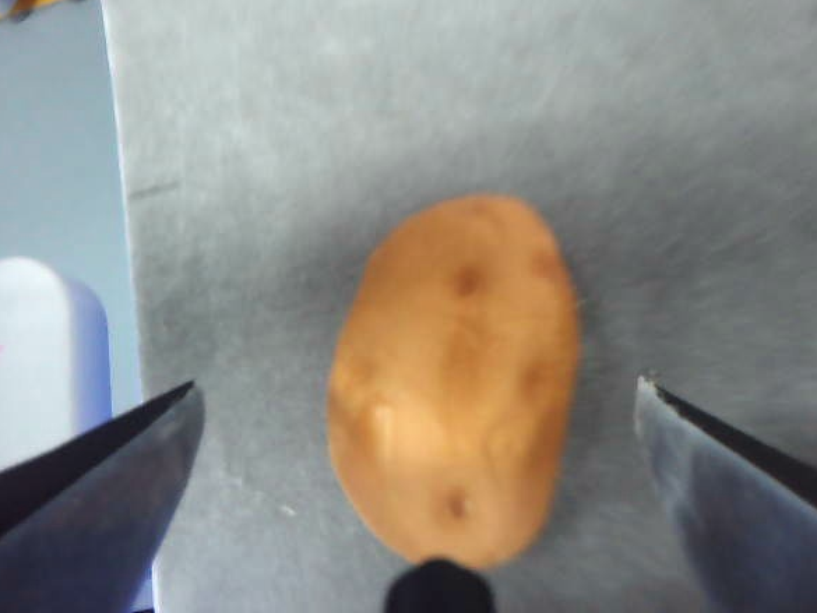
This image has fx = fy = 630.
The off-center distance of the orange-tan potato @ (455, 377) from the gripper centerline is 6 mm to the right.
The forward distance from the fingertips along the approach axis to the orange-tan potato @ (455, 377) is 10 mm.
